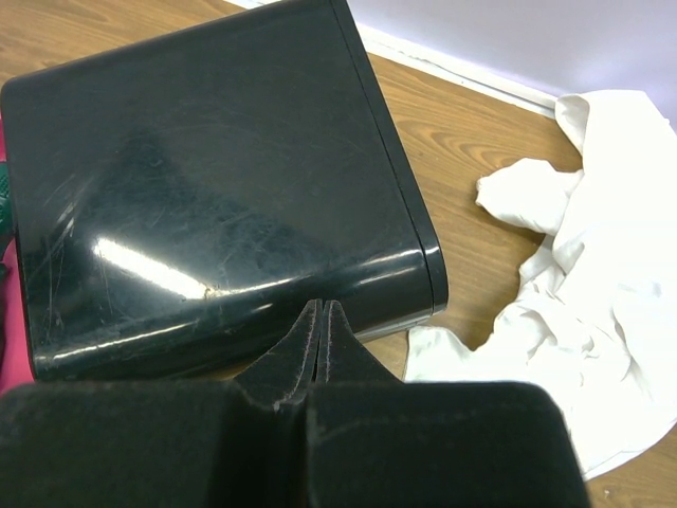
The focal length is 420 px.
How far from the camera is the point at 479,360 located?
1.060ft

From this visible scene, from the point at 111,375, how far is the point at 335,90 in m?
0.17

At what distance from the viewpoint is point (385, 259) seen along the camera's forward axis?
182 millimetres

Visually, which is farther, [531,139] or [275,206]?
[531,139]

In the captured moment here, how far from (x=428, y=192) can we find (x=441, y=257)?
0.702ft

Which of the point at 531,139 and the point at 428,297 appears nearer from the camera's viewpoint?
the point at 428,297

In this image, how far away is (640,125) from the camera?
1.105 feet

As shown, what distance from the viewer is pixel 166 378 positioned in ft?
0.61

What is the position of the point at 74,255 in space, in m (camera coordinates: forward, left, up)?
(0.189, 0.123, 0.000)

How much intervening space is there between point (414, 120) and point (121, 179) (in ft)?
0.95

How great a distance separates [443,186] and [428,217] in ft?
0.70

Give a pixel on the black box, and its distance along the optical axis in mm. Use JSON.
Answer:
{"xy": [212, 180], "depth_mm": 194}

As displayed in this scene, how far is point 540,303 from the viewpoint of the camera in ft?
1.00

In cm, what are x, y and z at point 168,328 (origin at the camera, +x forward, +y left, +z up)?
(17.9, 7.5, -3.1)

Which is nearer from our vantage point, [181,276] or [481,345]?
[181,276]

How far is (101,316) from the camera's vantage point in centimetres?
18.2

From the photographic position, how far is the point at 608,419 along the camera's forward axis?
31.0cm

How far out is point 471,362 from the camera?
1.075 feet
